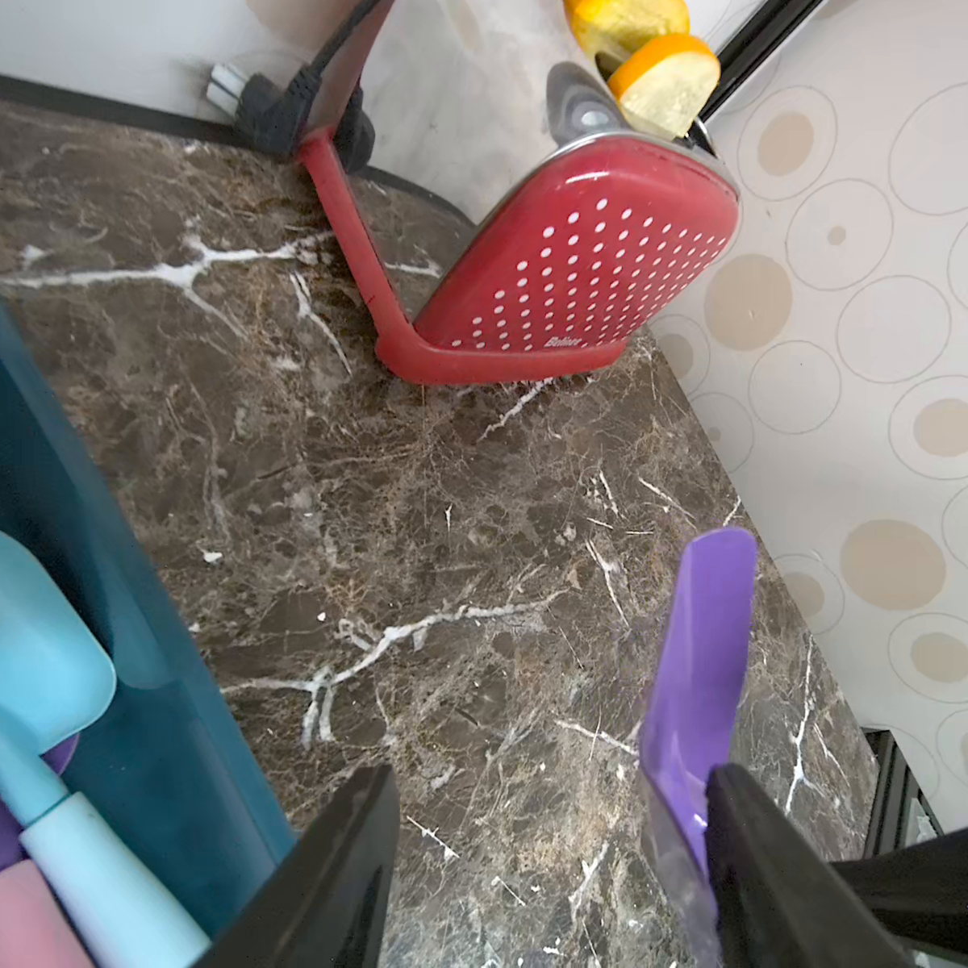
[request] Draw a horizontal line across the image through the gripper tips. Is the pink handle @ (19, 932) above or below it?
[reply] Below
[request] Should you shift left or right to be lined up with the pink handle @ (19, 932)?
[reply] Left
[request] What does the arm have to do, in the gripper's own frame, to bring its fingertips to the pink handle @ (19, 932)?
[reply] Left 15.9 cm, down 9.8 cm, forward 2.6 cm
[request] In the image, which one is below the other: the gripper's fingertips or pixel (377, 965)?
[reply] Pixel (377, 965)
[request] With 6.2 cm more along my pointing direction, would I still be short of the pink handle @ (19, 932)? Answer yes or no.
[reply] No
